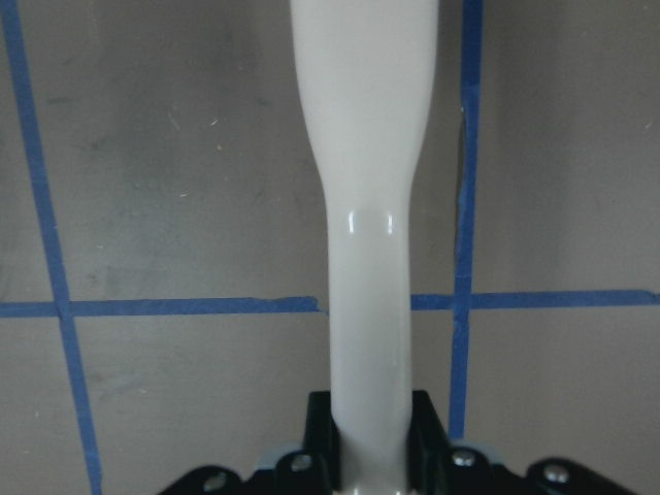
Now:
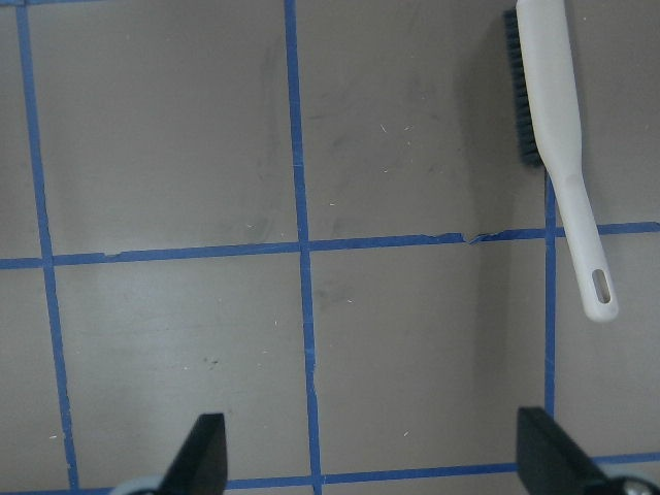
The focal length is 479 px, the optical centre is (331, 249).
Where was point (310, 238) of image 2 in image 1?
[73, 298]
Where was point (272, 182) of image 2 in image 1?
[0, 207]
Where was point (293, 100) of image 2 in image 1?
[15, 70]
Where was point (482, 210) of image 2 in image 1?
hidden
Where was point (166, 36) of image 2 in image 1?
out of view
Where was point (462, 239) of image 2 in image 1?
[315, 307]
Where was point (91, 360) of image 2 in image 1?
out of view
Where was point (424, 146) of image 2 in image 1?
[246, 155]
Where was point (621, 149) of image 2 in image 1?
[594, 167]
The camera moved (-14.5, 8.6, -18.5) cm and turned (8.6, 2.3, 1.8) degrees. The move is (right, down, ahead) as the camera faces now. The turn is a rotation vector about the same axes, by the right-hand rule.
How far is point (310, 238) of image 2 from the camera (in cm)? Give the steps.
Same point in image 1: (73, 298)
Lens distortion: small
With the camera's turn undone = (73, 298) rotated by (-8.6, -2.3, -1.8) degrees = (43, 383)
Shift in x = 43 - 310 = -267 px
Pixels from centre = 43 - 331 = -288 px
Depth = (focal length · move right - pixels from centre · move ahead) / shift = (479 · (-14.5) - (-288) · (-18.5)) / (-267) = (-6945.5 - 5328) / (-267) = -12273.5 / (-267) = 46.0 cm
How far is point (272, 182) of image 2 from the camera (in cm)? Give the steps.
Same point in image 1: (0, 207)
Lens distortion: small
With the camera's turn undone = (0, 207) rotated by (-8.6, -2.3, -1.8) degrees = (-29, 290)
Shift in x = -29 - 272 = -301 px
Pixels from centre = -29 - 331 = -360 px
Depth = (focal length · move right - pixels from centre · move ahead) / shift = (479 · (-14.5) - (-360) · (-18.5)) / (-301) = (-6945.5 - 6660) / (-301) = -13605.5 / (-301) = 45.2 cm
